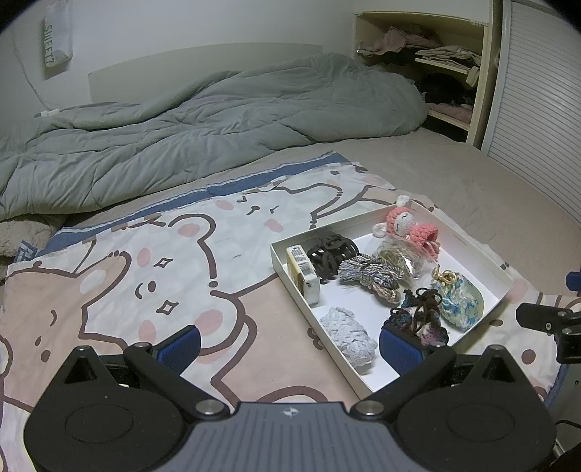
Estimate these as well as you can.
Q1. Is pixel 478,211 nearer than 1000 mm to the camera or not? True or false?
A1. True

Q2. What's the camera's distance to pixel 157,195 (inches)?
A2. Approximately 25.5 in

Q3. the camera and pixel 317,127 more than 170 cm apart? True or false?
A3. False

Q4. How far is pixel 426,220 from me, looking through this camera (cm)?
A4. Approximately 48.0 cm

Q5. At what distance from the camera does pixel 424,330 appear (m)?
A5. Approximately 0.288 m

